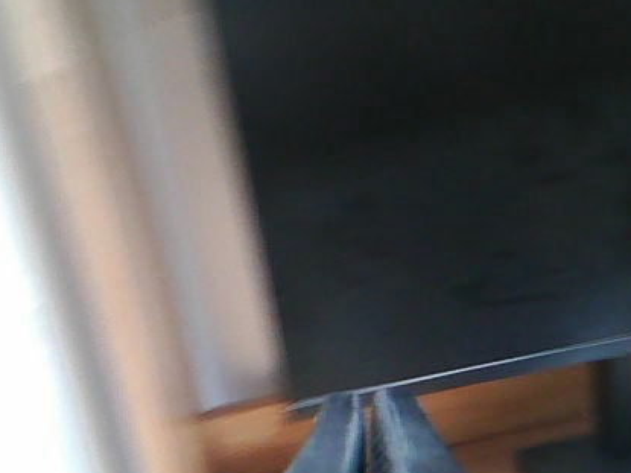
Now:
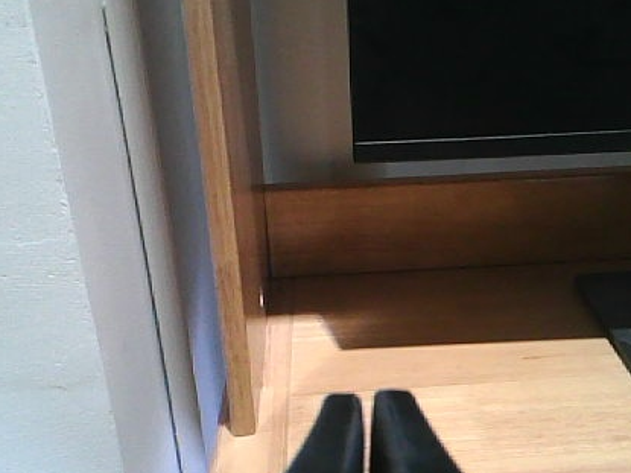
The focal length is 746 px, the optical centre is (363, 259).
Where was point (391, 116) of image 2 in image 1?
[315, 376]
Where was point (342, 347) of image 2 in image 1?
out of view
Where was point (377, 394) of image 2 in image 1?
moved
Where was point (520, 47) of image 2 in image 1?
[423, 300]
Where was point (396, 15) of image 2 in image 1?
[306, 290]
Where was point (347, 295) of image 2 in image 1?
out of view
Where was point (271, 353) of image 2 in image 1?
out of view
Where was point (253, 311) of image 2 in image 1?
out of view
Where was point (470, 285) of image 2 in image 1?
out of view
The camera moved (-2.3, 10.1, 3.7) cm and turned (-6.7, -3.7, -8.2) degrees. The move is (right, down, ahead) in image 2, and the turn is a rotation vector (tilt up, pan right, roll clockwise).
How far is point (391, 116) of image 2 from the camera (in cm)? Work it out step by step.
In image 1: (315, 376)
Lens distortion: small
Corrected for the turn = (315, 376) rotated by (6.7, 3.7, 8.2) degrees = (354, 283)
Shift in y = 283 - 116 = 167 px
Pixels from centre = 283 - 259 = 24 px
Depth = (focal length * move down - pixels from centre * move ahead) / shift = (746 * 10.1 - 24 * 3.7) / 167 = (7534.6 - 88.8) / 167 = 7445.8 / 167 = 44.6 cm
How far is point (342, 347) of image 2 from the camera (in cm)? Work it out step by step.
In image 1: out of view, so can't triangulate
Estimated depth ~ 56.1 cm
